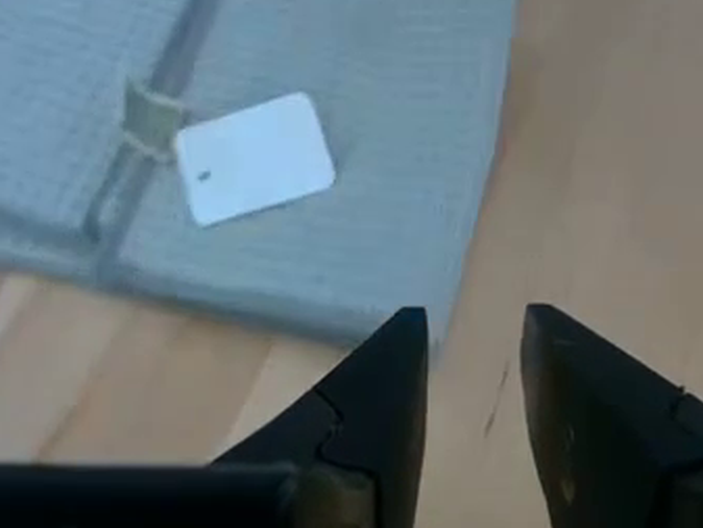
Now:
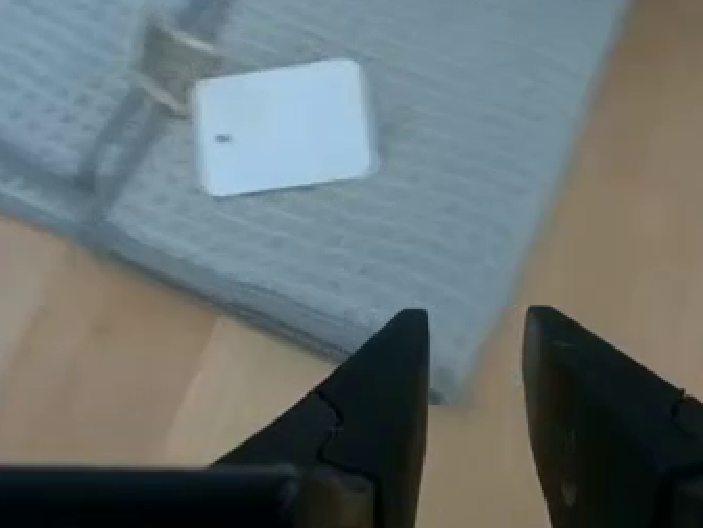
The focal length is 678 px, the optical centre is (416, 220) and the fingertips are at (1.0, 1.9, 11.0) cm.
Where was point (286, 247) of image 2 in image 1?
[272, 257]
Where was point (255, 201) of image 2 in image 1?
[239, 223]
